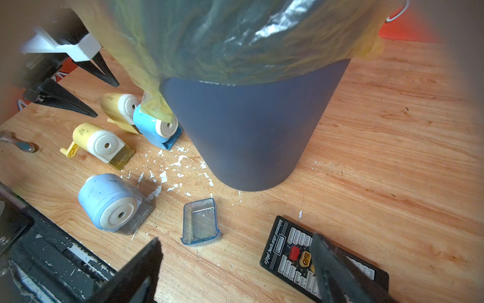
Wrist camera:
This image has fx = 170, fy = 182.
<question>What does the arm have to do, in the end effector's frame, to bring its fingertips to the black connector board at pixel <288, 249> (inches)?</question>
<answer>right by 3 inches, then down by 5 inches, then forward by 3 inches</answer>
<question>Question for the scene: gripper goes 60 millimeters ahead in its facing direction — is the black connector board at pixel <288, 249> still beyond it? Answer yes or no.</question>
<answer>yes</answer>
